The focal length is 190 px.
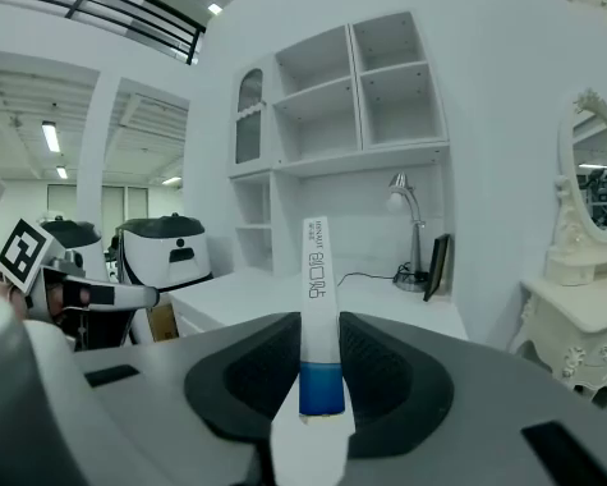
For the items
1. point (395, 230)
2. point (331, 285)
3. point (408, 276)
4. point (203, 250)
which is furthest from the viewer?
point (203, 250)

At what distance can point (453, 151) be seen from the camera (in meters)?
0.444

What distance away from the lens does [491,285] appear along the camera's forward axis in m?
0.570

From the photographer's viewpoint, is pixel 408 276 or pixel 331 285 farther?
pixel 408 276

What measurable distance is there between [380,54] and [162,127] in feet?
11.038

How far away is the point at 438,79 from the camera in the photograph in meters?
0.410

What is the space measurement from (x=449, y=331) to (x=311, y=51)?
126.7cm

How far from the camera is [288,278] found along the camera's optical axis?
0.935 m

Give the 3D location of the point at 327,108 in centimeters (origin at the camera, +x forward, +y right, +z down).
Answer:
(79.3, 10.9, -65.0)

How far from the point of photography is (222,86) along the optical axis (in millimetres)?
1279

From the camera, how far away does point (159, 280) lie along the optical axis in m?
1.003

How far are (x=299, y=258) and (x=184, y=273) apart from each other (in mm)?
745

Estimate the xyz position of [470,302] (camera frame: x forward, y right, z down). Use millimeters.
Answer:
(620, 672, 265)

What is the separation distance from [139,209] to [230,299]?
681.3 cm

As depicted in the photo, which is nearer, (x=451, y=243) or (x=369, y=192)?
(x=451, y=243)

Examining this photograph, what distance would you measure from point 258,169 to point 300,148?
30.0cm

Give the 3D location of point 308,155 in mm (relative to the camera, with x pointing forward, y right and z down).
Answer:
(968, 23, -469)

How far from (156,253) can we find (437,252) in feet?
4.408

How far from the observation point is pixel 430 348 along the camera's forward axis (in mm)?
63

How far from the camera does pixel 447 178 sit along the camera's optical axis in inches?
21.32

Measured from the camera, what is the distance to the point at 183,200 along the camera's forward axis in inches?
70.19

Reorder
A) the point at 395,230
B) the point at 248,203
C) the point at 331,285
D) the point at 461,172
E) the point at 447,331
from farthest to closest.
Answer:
the point at 248,203 > the point at 395,230 > the point at 461,172 > the point at 447,331 > the point at 331,285

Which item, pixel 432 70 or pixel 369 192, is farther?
pixel 369 192
